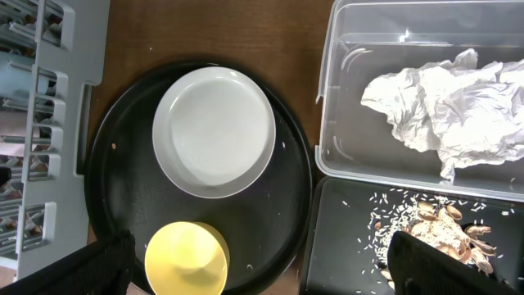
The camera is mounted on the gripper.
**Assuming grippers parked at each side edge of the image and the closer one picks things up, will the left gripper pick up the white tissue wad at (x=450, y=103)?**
no

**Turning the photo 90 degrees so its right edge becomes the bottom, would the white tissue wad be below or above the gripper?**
below

